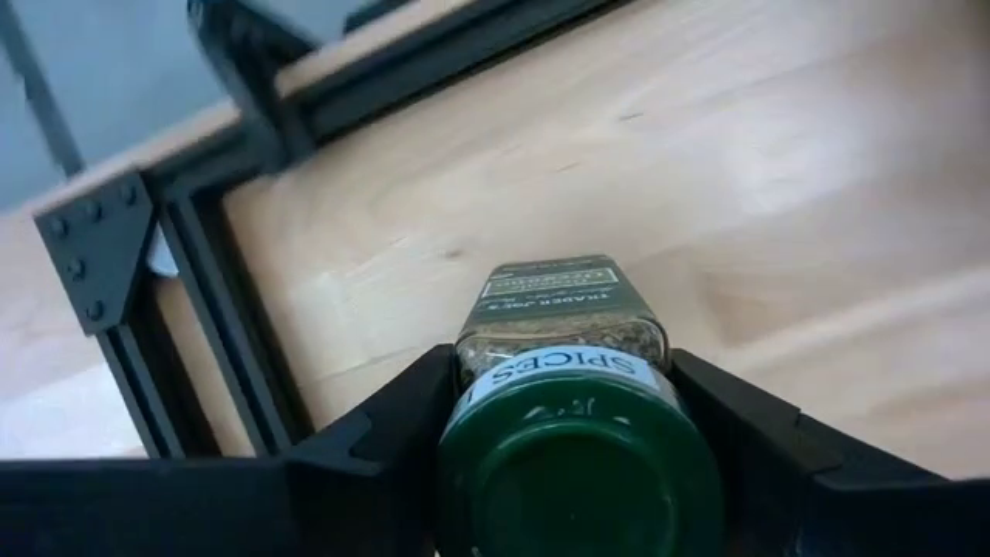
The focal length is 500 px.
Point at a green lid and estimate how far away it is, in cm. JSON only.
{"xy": [580, 474], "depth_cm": 6.9}
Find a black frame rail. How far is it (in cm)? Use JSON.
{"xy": [203, 310], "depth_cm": 22.6}
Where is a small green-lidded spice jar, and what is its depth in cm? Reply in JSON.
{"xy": [560, 334], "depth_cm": 8.9}
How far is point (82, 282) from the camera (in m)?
0.230
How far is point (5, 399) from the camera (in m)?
0.277
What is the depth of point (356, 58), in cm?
21.1
